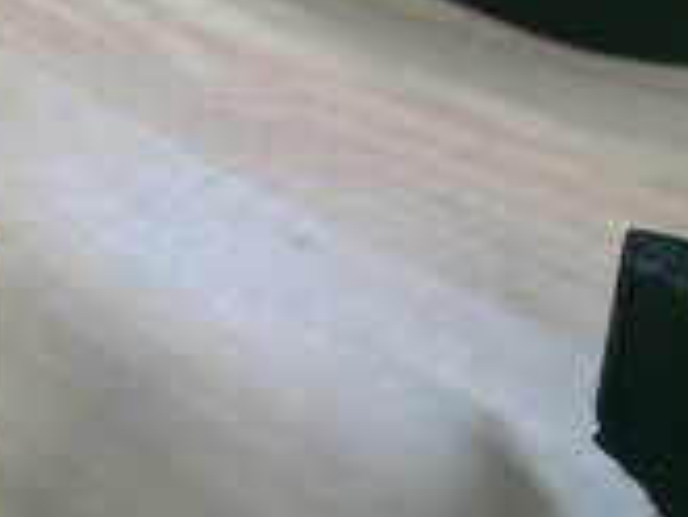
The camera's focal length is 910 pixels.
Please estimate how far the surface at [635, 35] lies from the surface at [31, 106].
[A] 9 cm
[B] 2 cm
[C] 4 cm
[A] 9 cm
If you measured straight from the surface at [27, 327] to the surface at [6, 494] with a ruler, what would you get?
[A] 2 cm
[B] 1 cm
[A] 2 cm
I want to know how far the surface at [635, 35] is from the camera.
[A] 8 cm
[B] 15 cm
[B] 15 cm
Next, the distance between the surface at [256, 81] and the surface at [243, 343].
4 cm
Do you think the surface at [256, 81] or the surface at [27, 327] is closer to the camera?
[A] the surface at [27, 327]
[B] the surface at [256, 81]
[A] the surface at [27, 327]
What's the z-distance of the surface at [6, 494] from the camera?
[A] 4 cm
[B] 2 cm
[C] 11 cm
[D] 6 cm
[C] 11 cm
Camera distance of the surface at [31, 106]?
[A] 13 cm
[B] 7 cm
[A] 13 cm
